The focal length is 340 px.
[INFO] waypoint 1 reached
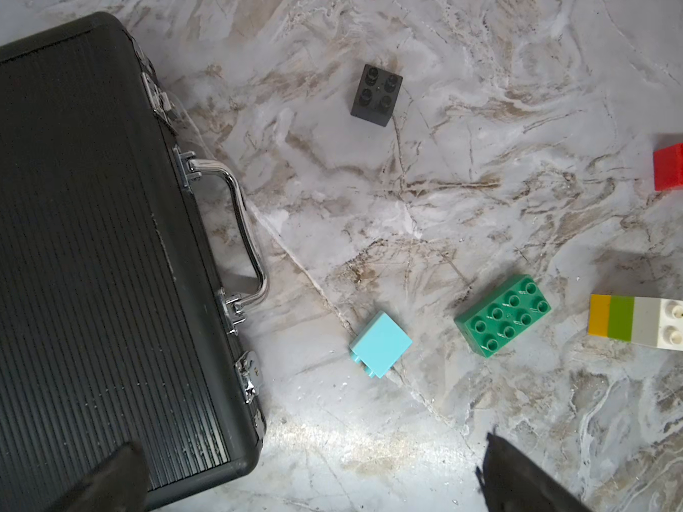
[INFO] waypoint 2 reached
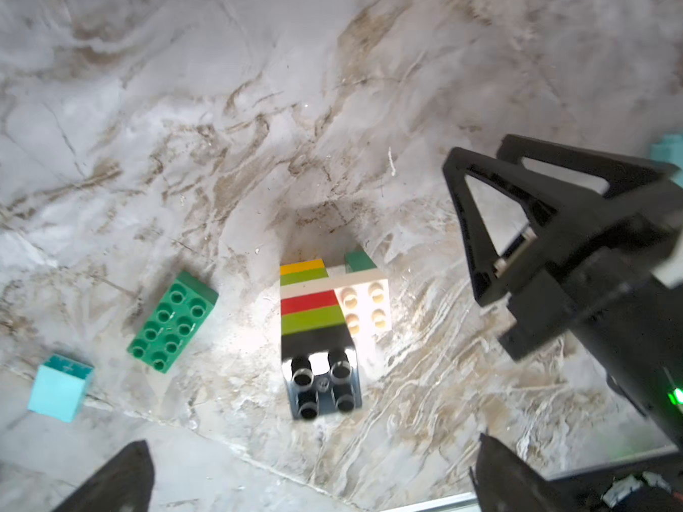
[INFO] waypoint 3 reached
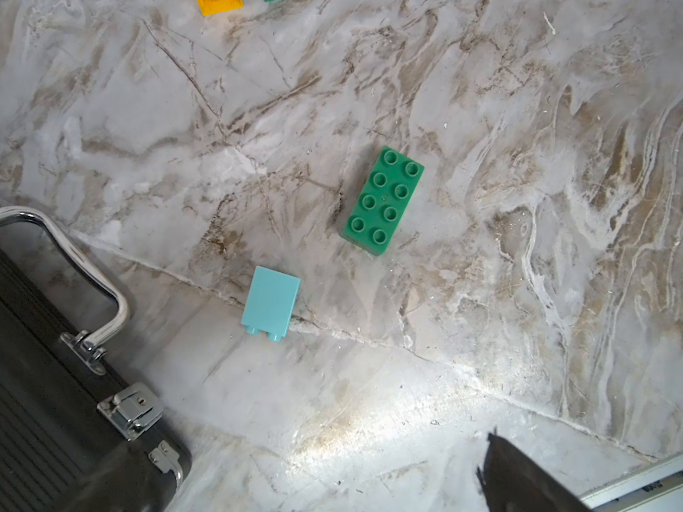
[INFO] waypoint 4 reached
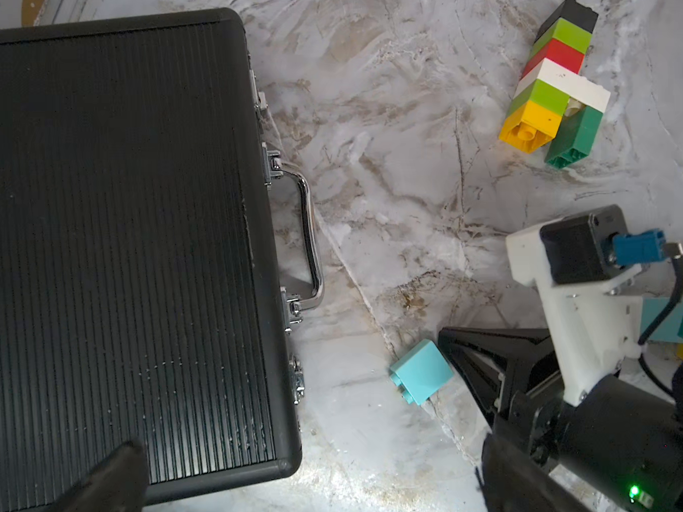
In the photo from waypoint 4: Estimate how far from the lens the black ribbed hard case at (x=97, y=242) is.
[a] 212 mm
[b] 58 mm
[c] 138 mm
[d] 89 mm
a
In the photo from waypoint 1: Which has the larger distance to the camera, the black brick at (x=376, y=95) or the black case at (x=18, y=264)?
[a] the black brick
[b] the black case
a
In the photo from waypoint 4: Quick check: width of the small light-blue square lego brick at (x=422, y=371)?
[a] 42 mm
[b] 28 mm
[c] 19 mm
a
